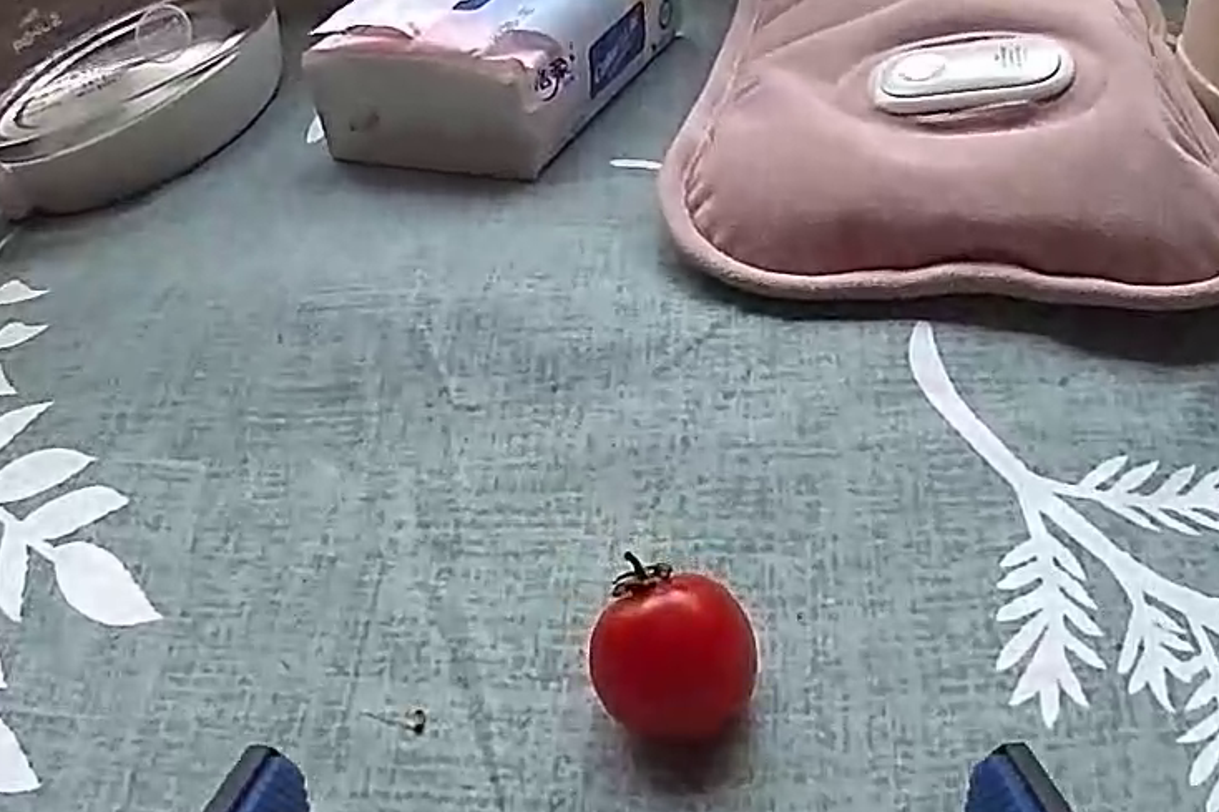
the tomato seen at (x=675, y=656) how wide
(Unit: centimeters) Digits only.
2.9

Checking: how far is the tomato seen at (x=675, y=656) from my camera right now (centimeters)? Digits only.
16.7

